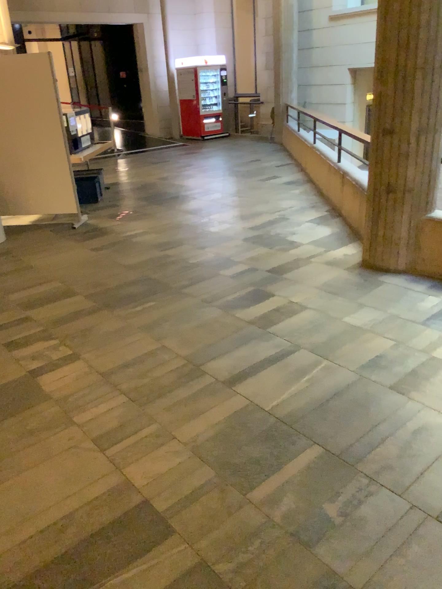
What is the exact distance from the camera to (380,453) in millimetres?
2170

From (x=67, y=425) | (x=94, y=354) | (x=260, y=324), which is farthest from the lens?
(x=260, y=324)

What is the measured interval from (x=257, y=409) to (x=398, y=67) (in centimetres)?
265

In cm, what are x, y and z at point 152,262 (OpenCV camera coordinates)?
(-64, -24, 461)

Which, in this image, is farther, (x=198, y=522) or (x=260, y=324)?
(x=260, y=324)

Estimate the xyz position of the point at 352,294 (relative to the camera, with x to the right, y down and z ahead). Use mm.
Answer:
(1003, 49, 3707)

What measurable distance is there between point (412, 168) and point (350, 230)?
4.42ft

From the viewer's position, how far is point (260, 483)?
6.75 ft

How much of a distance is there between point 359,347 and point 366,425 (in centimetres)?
74

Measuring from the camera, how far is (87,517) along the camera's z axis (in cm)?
195

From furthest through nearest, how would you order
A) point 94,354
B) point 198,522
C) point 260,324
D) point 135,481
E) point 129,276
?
point 129,276 > point 260,324 > point 94,354 > point 135,481 > point 198,522

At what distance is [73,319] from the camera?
3607mm

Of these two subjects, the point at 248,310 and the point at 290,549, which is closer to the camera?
the point at 290,549

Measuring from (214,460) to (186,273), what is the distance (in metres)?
2.30

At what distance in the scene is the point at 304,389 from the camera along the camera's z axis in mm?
2660

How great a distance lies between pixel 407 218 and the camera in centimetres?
381

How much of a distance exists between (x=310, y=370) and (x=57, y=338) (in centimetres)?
173

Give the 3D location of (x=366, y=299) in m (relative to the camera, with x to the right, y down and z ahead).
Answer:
(1.08, 0.08, 3.62)

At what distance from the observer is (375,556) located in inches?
67.8

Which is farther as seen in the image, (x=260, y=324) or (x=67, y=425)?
(x=260, y=324)

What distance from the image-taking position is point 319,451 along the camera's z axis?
221 cm

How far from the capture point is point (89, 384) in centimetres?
282

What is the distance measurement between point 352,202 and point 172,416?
305 cm
